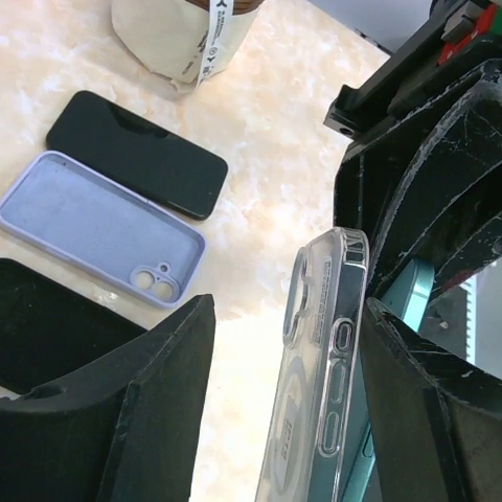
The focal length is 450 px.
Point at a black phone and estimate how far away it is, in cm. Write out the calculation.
Pixel: (132, 151)
Edges: (61, 115), (218, 195)
Apparent size = sqrt((218 - 61)^2 + (195 - 115)^2) = 176 px
Physical size: about 14.7 cm
Depth = focal length * physical size / apparent size = 450 * 14.7 / 176 = 37.6 cm
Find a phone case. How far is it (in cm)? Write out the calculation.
Pixel: (70, 211)
Edges: (16, 183), (194, 274)
Apparent size = sqrt((194 - 16)^2 + (274 - 183)^2) = 200 px
Physical size: about 15.3 cm
Depth = focal length * physical size / apparent size = 450 * 15.3 / 200 = 34.4 cm
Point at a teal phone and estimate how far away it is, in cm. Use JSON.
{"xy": [406, 298], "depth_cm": 14.9}
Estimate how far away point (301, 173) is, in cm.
48.3
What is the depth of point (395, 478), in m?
0.096
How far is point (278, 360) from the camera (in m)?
0.396
